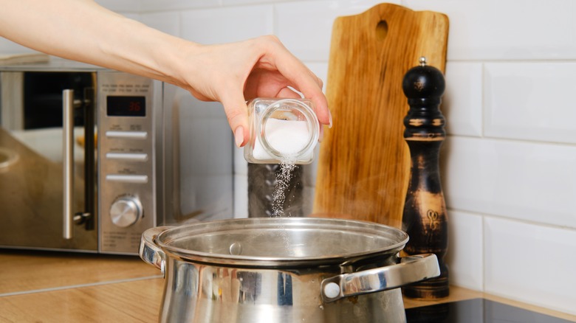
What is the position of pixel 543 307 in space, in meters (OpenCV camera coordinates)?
(0.34, 0.20, 0.94)

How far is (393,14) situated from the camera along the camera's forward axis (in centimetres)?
109

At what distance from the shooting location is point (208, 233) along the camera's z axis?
29.5 inches

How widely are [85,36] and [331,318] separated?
515 millimetres

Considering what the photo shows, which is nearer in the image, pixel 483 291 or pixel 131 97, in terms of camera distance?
pixel 483 291

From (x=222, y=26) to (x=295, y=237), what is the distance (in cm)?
83

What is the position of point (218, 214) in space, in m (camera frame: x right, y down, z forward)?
(-0.14, 0.11, 1.41)

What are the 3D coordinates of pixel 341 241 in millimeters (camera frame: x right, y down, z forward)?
(57, 86, 758)

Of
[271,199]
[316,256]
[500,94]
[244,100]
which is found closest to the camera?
[316,256]

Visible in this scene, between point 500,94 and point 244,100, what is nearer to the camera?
point 244,100

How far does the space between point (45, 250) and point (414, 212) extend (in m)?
0.74

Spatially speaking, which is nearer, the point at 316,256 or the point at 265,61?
the point at 316,256

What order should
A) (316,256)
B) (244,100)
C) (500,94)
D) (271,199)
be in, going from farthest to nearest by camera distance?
(271,199), (500,94), (244,100), (316,256)

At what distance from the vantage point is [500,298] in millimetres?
992

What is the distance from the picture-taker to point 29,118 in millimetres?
1281

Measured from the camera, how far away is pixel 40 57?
4.52 ft

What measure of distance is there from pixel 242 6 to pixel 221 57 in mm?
686

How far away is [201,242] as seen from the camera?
74 cm

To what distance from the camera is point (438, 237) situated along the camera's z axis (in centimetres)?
97

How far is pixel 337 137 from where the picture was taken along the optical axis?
1.16m

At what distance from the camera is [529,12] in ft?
3.06

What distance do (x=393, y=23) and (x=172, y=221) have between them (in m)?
0.53

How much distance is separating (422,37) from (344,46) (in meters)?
0.16
